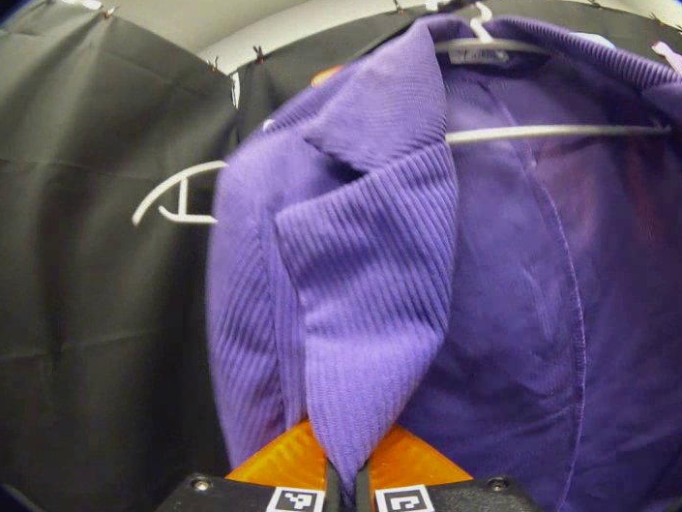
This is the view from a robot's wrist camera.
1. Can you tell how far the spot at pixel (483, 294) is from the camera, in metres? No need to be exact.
I'd say 0.15 metres.
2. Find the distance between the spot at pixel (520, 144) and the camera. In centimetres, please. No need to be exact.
16 centimetres.
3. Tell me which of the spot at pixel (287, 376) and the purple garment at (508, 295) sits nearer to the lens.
That's the spot at pixel (287, 376).
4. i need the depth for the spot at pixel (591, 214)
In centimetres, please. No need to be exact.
Depth: 14 centimetres.
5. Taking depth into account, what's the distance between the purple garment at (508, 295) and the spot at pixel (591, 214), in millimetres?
Straight line: 85 millimetres.
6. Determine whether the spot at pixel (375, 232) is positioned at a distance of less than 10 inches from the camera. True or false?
True
